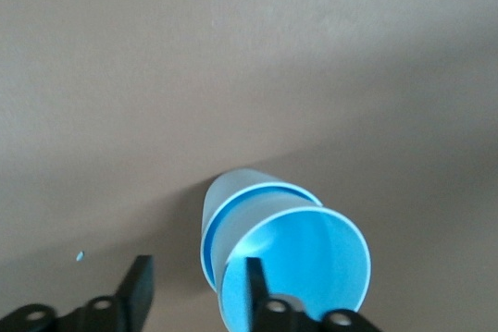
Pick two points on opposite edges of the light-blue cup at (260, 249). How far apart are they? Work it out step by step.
Actual size ≈ 8.4 cm
Endpoints: (202, 266), (353, 223)
Apparent size = √((353 - 202)² + (266 - 223)²) = 157 px
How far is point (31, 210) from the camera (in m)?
0.257
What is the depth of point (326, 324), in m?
0.108
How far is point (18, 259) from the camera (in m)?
0.263
